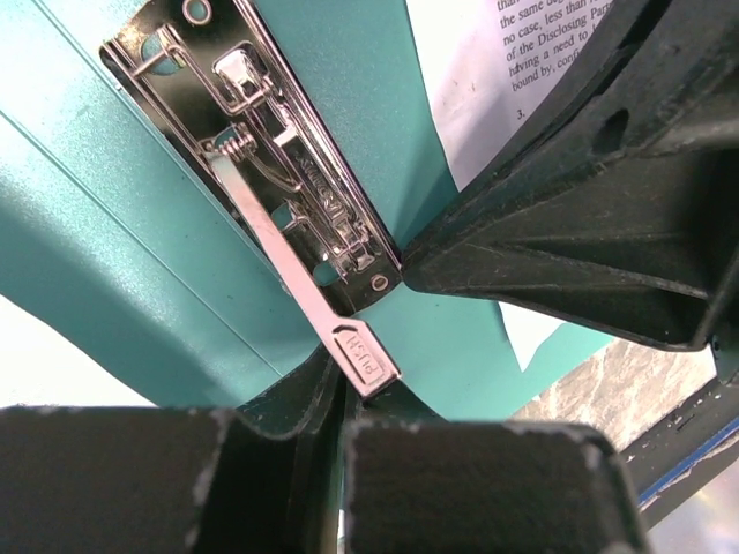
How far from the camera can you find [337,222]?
5.05 inches

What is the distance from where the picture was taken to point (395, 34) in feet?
0.369

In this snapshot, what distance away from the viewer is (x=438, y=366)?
17.7cm

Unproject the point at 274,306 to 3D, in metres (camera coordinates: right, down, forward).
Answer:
(-0.029, 0.008, 0.138)

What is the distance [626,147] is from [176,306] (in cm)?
11.4

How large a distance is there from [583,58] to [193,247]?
0.339 ft

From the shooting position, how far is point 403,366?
17.0cm

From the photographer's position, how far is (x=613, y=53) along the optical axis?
83 mm

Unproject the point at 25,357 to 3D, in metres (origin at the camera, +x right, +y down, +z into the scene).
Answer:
(-0.091, 0.021, 0.119)

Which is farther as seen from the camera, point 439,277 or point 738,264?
point 439,277

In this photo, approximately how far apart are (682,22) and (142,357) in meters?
0.142

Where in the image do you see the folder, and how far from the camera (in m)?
(128, 266), 0.117 m

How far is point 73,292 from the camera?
115 mm

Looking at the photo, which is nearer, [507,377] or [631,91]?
[631,91]

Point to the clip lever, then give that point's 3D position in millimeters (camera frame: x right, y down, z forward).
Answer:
[290, 266], at (-19, -3, 109)

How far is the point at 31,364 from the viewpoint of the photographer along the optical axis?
0.120 meters

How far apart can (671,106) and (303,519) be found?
0.079 m

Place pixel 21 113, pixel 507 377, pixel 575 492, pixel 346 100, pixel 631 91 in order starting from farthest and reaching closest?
pixel 507 377
pixel 346 100
pixel 21 113
pixel 631 91
pixel 575 492

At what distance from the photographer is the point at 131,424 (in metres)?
0.033
